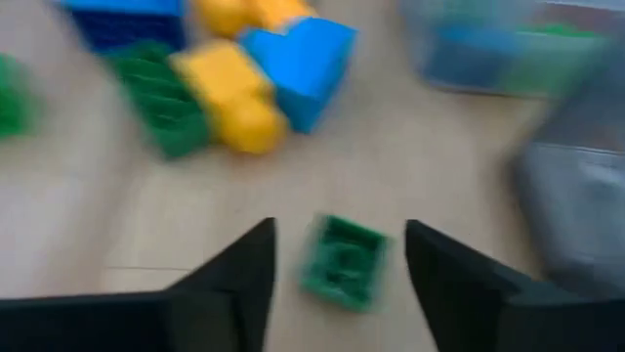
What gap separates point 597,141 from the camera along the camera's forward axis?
0.164 m

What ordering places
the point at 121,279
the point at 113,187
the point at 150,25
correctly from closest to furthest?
the point at 121,279 < the point at 113,187 < the point at 150,25

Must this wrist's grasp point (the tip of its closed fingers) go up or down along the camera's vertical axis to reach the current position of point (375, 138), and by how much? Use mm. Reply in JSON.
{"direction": "up", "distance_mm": 42}

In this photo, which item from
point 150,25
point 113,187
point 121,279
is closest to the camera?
point 121,279

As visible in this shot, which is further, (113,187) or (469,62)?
(469,62)

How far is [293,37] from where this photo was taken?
0.182 m

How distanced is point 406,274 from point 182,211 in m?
0.112

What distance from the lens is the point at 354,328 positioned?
0.135m

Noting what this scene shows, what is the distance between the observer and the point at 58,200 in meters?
0.147

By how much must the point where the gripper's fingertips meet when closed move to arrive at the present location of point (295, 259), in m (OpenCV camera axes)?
(-0.019, 0.019, 0.038)

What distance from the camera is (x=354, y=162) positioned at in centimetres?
17.9

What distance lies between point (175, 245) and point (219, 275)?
0.089 m

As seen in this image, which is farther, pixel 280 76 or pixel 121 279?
pixel 280 76

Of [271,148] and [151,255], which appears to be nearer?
[151,255]

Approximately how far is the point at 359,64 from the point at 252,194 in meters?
0.126

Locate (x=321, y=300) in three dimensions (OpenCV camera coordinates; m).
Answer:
(0.003, 0.054, 0.139)

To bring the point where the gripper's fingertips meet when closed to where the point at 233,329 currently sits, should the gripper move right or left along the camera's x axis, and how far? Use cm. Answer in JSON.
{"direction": "left", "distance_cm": 2.7}

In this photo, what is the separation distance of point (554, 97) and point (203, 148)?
23.4 centimetres

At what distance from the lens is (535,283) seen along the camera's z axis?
0.210 ft

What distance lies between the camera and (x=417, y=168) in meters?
0.182

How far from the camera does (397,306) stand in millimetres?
142

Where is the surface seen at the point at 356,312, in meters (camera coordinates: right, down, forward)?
(0.019, 0.059, 0.138)

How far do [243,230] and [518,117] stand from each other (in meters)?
0.197

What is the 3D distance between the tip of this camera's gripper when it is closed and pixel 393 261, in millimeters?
55

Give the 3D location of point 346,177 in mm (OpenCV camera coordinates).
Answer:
(18, 0, 173)

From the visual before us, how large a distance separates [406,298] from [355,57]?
165 millimetres

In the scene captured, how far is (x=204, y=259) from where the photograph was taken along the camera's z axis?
0.142 meters
